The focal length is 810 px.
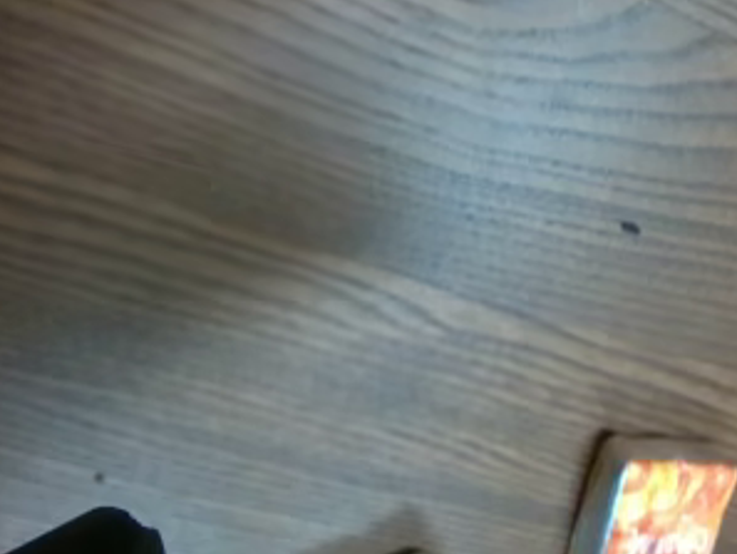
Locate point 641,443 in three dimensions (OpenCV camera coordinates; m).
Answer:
(0.107, 0.066, 0.304)

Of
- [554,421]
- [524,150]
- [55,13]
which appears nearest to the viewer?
[55,13]

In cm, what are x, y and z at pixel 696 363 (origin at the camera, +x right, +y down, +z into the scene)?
(13.1, 3.5, 30.5)

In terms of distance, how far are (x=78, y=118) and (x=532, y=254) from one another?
0.501 ft

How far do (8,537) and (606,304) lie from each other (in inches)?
8.66

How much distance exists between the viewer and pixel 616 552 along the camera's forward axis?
11.41 inches

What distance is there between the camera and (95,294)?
0.278 meters

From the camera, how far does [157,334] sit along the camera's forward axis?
0.929ft

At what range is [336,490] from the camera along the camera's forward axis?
302mm

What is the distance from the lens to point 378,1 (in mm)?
264

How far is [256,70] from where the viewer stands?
0.873ft

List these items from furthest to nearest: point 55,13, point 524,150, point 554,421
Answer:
point 554,421 > point 524,150 > point 55,13

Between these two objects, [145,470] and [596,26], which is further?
[145,470]

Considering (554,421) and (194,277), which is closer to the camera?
(194,277)

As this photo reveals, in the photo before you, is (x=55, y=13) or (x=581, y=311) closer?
(x=55, y=13)

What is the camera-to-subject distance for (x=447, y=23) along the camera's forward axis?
0.267 meters

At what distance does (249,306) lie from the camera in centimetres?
28.4

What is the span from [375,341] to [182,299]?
6.5cm

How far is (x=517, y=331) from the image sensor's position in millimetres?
295

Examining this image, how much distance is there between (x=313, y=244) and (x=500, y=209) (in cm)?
6.5

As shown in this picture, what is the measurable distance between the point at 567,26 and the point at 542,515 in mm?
187

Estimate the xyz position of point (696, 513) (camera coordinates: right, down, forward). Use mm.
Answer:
(126, 91, 293)

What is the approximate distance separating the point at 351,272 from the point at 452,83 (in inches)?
2.87
